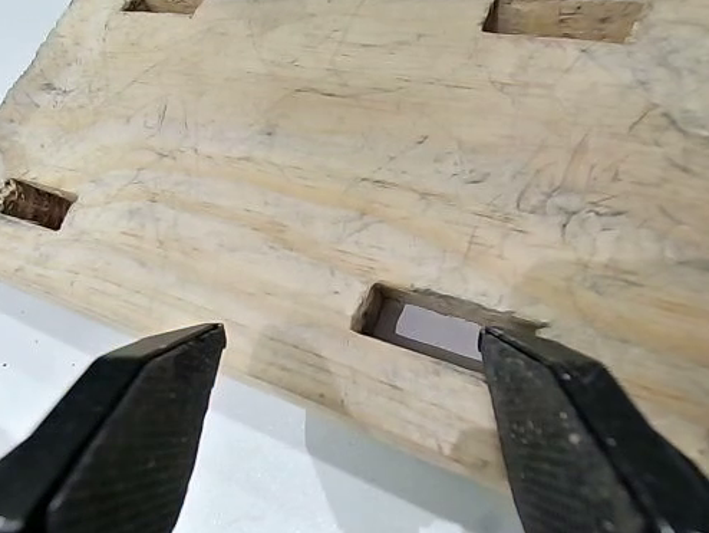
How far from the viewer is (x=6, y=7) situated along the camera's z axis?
0.28 metres

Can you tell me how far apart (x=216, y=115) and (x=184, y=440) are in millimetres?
105

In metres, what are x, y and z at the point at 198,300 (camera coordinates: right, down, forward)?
(-0.042, 0.010, 0.119)

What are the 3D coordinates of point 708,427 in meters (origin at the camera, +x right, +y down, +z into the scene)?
(0.066, 0.030, 0.077)

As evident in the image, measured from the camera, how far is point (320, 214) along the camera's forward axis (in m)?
0.12

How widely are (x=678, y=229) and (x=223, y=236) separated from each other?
0.11m

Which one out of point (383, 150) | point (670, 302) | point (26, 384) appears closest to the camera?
point (670, 302)

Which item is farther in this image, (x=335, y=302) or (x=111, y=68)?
(x=111, y=68)

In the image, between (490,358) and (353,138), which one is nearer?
(490,358)

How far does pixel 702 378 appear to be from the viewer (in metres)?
0.08

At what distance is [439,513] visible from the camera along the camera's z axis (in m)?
0.10

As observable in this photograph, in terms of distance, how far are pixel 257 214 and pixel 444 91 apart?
61 millimetres

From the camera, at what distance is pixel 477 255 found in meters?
0.10

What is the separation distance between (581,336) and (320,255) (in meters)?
0.06

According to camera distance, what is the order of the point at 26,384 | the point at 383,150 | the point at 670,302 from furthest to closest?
the point at 26,384, the point at 383,150, the point at 670,302

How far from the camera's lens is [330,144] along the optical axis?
0.13 metres

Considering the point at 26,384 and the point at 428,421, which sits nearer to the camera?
the point at 428,421

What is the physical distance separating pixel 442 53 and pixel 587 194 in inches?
2.34

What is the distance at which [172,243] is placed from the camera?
12.9cm

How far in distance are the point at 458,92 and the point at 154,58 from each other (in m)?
0.10

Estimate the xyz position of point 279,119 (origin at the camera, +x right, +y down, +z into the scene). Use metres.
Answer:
(-0.023, -0.044, 0.140)

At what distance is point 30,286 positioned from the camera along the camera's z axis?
0.455ft

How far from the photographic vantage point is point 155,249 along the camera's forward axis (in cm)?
13.2
